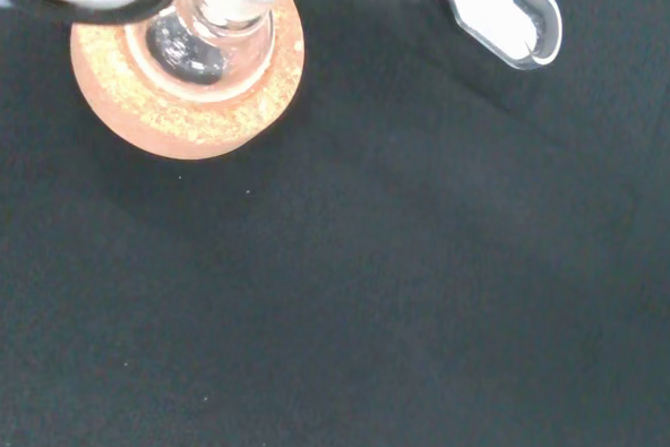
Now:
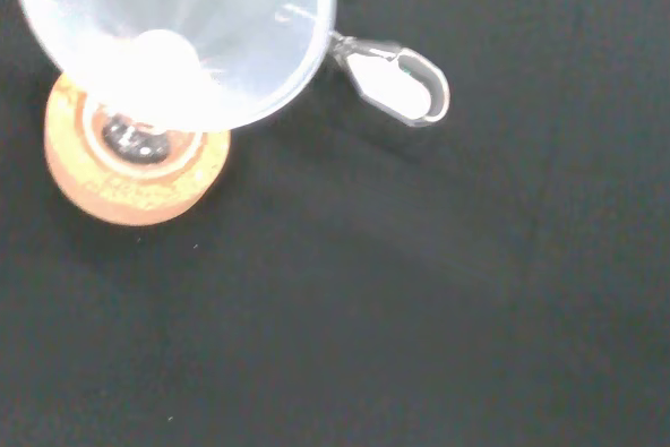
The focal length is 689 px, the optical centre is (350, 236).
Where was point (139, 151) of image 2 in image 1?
[193, 65]
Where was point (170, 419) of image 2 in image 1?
[202, 399]
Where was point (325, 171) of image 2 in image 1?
[407, 113]
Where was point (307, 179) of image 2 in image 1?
[385, 121]
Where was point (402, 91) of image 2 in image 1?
[508, 22]
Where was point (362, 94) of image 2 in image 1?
[460, 21]
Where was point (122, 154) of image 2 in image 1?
[172, 68]
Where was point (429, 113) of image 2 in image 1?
[538, 53]
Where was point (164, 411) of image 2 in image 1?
[196, 389]
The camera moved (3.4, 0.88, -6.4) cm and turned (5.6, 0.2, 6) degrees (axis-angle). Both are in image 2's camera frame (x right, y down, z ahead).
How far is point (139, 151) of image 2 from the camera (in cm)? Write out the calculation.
In image 1: (193, 65)
Lens distortion: small
With the camera's turn undone = (193, 65) rotated by (-5.6, -0.2, -6) degrees = (180, 152)
Disparity in x = 180 - 139 = 41 px
Pixels from centre = 180 - 350 = -170 px
Depth = (focal length * move right - pixels from centre * move ahead) / disparity = (689 * 3.4 - (-170) * (-6.4)) / 41 = (2342.6 - 1088) / 41 = 1254.6 / 41 = 30.6 cm
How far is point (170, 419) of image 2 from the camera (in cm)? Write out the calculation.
In image 1: (202, 399)
Lens distortion: small
With the camera's turn undone = (202, 399) rotated by (-5.6, -0.2, -6) degrees = (217, 487)
Disparity in y = 487 - 419 = 68 px
Pixels from centre = 487 - 236 = 251 px
Depth = (focal length * move down - pixels from centre * move ahead) / disparity = (689 * 0.88 - 251 * (-6.4)) / 68 = (606.32 - (-1606.4)) / 68 = 2212.72 / 68 = 32.5 cm
